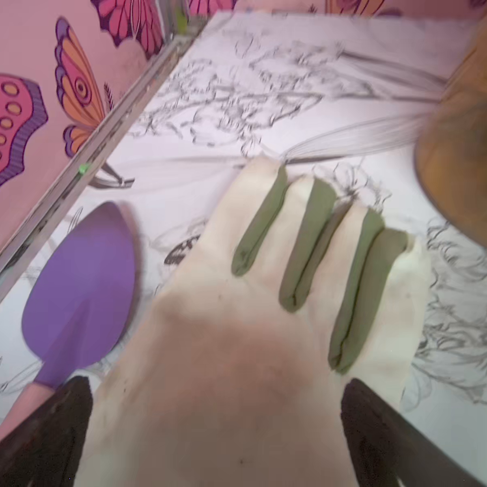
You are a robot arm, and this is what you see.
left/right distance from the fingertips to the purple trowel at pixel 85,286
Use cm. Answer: 8.3 cm to the left to line up with the purple trowel at pixel 85,286.
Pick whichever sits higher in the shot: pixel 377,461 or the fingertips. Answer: The fingertips are higher in the shot.
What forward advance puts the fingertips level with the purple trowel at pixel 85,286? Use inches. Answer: About 3.1 in.
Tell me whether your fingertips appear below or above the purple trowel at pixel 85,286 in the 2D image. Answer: The fingertips appear below the purple trowel at pixel 85,286 in the 2D image.
